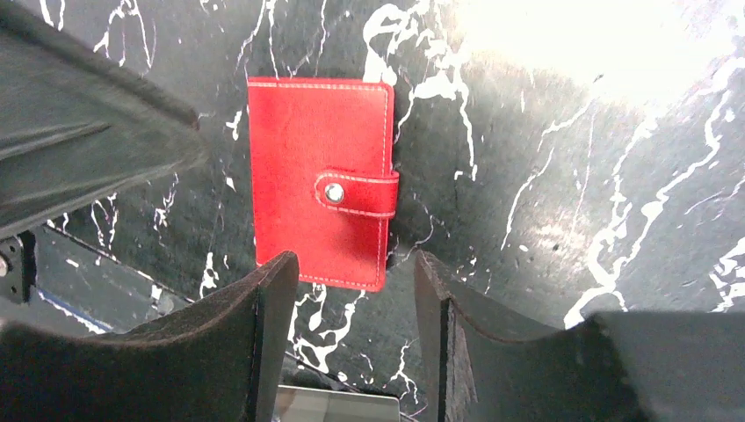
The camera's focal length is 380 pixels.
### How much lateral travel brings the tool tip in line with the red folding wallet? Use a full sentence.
The side-to-side move that centers the gripper on the red folding wallet is 0.6 inches to the left.

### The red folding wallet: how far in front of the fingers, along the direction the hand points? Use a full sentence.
Only counting the approach direction, the red folding wallet is forward of the fingertip plane by 2.0 inches.

